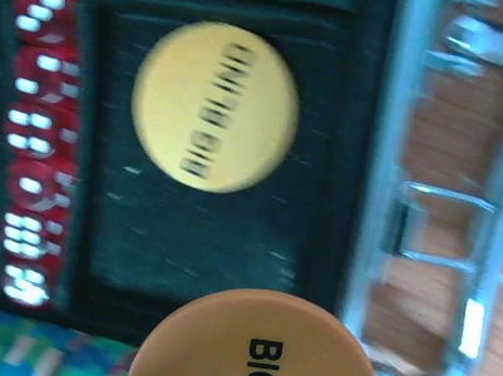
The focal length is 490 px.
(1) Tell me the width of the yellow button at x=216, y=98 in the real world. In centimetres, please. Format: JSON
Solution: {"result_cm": 5}
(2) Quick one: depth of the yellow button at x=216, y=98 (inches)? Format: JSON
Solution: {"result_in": 6}
